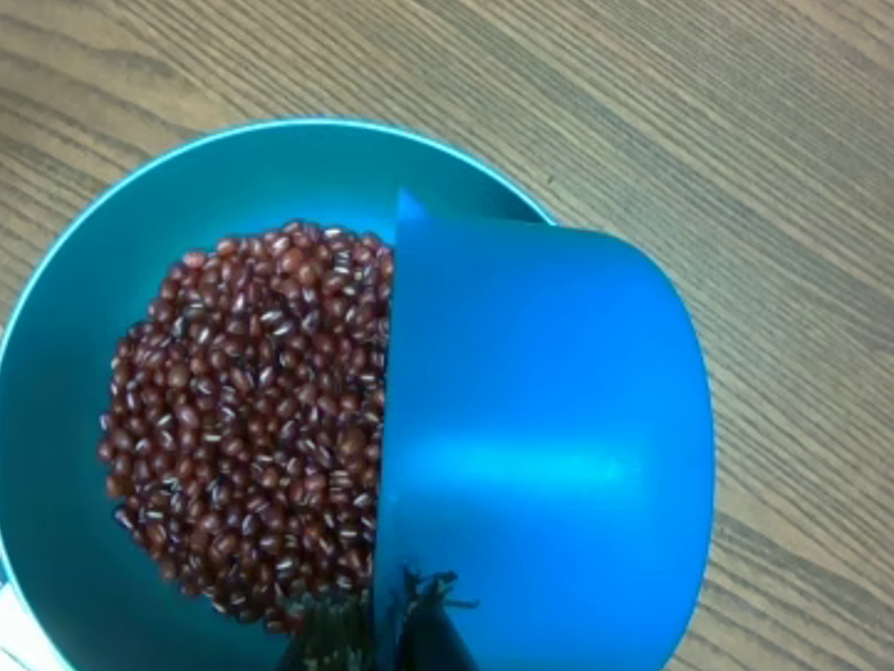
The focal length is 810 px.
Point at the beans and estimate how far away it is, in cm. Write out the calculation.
Location: (243, 432)
Endpoints: (225, 613), (258, 236)
Span in pixels = √((258 - 225)² + (613 - 236)²) = 378 px
Physical span ≈ 11.7 cm
Depth = focal length · physical span / span in pixels = 810 · 11.7 / 378 = 25.1 cm
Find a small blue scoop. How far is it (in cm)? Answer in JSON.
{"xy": [541, 459], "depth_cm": 10.1}
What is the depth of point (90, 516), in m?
0.233
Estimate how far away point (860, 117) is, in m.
0.324
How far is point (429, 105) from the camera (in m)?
0.318
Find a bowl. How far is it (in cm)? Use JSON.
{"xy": [38, 432], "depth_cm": 21.7}
